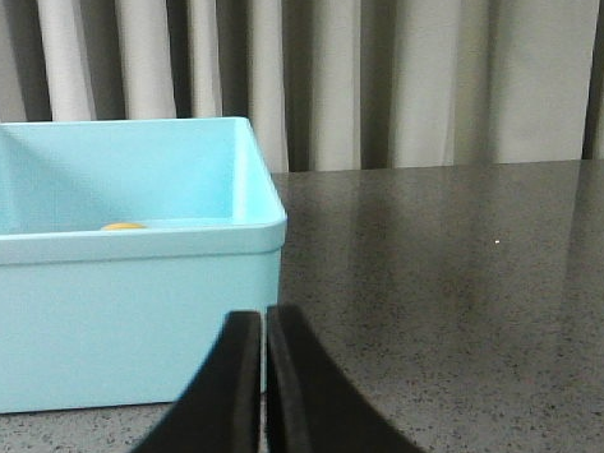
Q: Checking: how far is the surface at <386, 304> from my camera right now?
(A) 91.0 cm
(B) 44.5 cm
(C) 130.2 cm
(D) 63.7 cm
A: B
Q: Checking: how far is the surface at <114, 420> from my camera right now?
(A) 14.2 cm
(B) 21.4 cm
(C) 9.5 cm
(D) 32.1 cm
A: D
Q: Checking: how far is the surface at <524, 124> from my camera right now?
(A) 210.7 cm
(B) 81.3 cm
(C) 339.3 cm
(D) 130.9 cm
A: B
